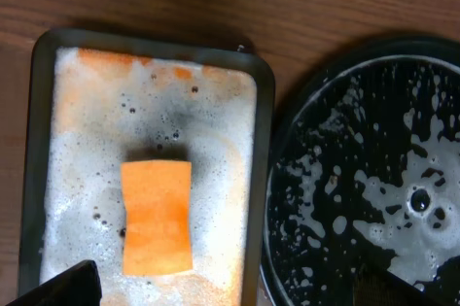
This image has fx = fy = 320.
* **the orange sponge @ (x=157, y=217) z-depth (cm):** 25.3
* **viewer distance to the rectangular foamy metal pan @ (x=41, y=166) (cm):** 25.1
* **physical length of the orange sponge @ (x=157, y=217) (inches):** 3.7
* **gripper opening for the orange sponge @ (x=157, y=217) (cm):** 4.9
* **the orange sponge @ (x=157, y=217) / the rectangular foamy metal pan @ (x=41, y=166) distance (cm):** 10.1
